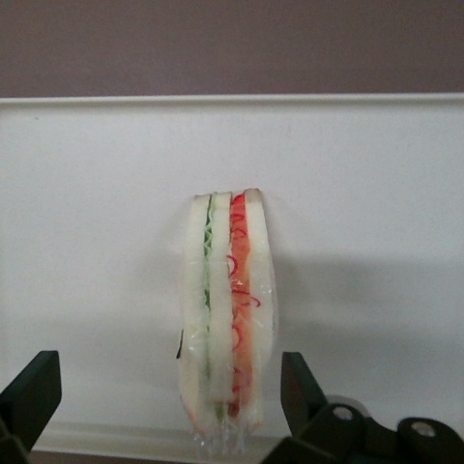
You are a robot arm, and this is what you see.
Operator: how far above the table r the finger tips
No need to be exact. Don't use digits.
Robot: Eleven centimetres.
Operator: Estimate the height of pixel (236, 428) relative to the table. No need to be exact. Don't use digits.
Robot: Nine centimetres.
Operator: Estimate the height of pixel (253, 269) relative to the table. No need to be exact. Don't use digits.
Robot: Seven centimetres.
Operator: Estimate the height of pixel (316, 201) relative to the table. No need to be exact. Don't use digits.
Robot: Zero centimetres.
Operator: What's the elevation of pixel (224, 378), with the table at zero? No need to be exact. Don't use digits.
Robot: Nine centimetres.
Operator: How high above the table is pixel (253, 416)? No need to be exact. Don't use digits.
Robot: Nine centimetres.
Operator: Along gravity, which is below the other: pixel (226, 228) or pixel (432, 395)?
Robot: Pixel (432, 395).
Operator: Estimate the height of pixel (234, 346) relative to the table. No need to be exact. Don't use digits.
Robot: Eight centimetres.
